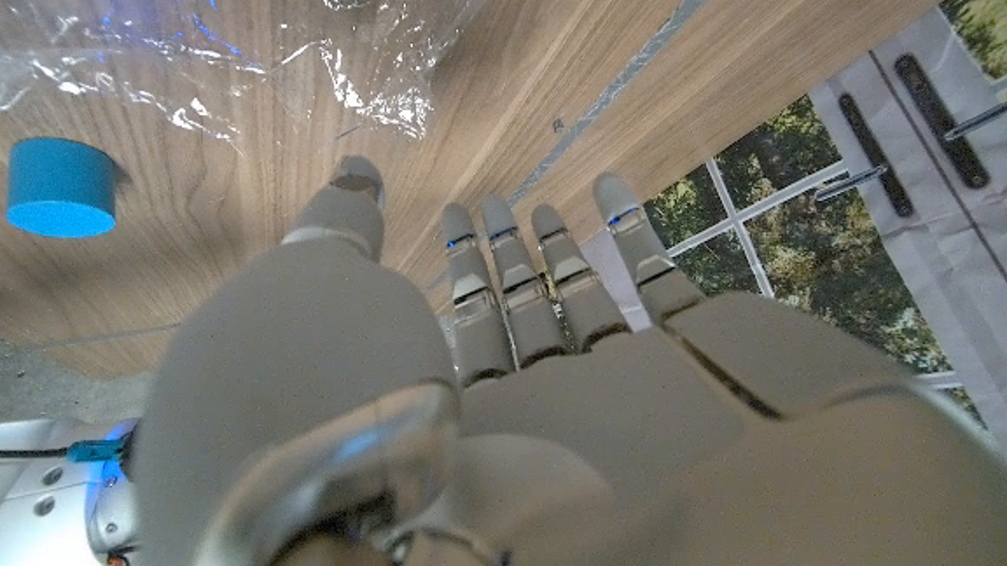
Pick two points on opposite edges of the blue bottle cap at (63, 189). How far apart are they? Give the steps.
True size ≈ 5.0 cm
Edges: (61, 237), (66, 138)
Size in pixels = √((66 - 61)² + (237 - 138)²) = 99 px
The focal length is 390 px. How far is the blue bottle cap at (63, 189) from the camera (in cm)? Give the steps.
Distance from the camera = focal length · true size / size in pixels = 390 · 5.0 / 99 = 19.7 cm
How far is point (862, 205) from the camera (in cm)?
38.1
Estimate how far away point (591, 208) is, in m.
0.54
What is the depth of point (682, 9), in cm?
25.2
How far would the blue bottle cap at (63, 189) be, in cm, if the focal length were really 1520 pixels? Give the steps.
Distance from the camera = focal length · true size / size in pixels = 1520 · 5.0 / 99 = 76.8 cm
